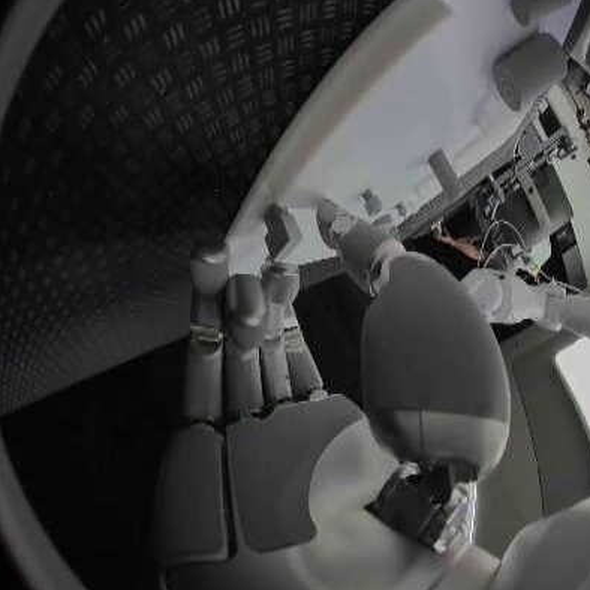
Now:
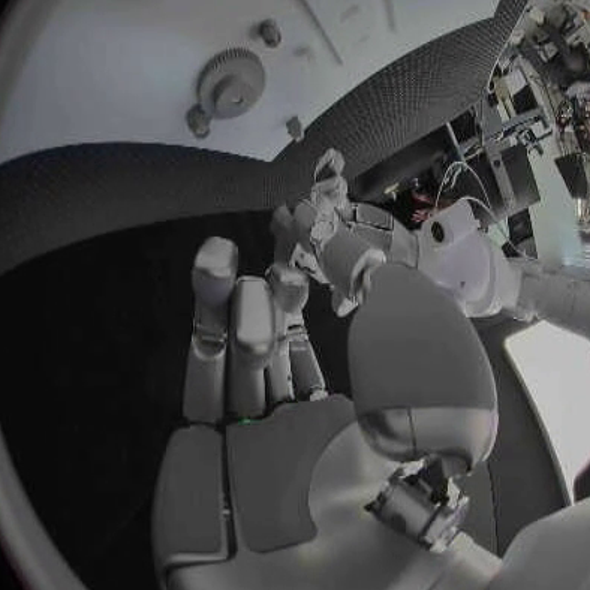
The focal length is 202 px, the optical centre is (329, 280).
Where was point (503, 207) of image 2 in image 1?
[539, 229]
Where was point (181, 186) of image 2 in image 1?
[320, 271]
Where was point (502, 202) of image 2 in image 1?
[538, 225]
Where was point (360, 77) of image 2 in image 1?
[431, 196]
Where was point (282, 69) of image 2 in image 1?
[397, 213]
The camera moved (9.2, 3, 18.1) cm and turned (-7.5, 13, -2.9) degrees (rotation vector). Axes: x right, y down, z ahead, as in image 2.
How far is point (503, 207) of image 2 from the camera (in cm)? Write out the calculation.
Same point in image 1: (539, 229)
Lens distortion: too large to triangulate
Estimated depth ≈ 90.1 cm
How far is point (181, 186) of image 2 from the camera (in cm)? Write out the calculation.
Same point in image 1: (320, 271)
Lens distortion: too large to triangulate
Estimated depth ≈ 22.2 cm
